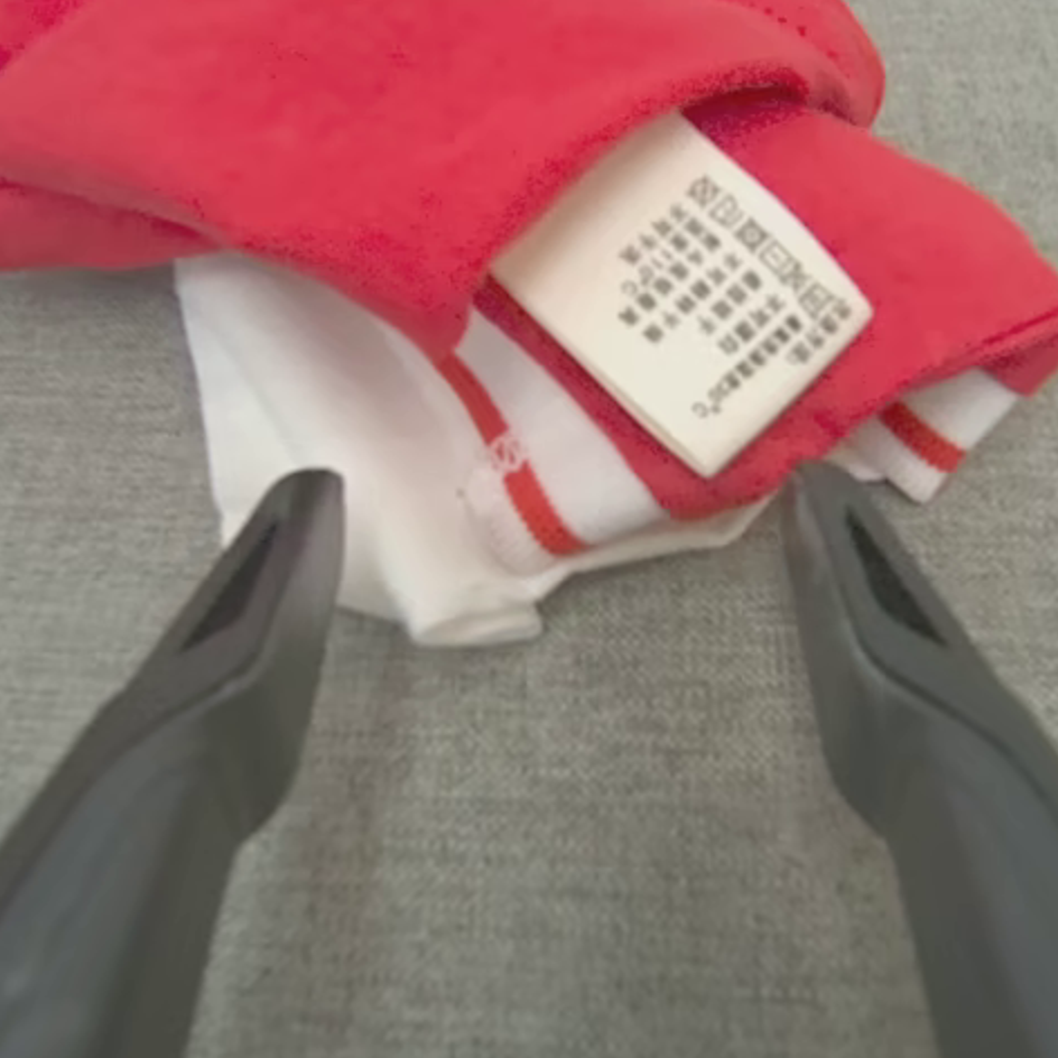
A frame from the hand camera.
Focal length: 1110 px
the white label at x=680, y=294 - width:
1.2 inches
